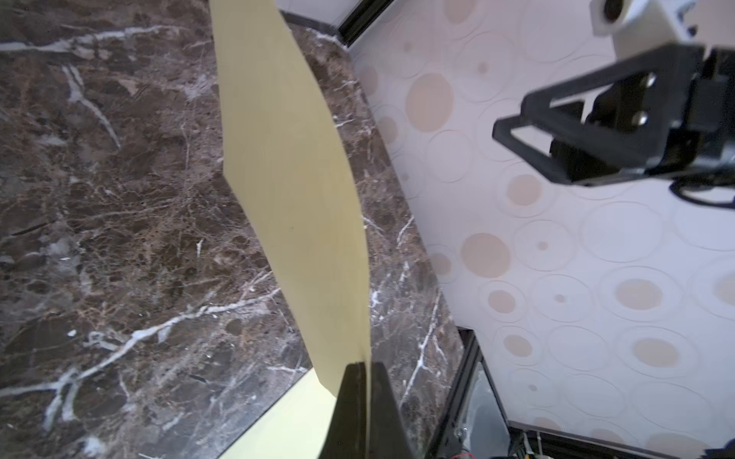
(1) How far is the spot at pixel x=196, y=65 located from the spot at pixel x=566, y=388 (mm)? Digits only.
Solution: 875
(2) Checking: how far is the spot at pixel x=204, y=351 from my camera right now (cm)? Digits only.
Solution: 24.3
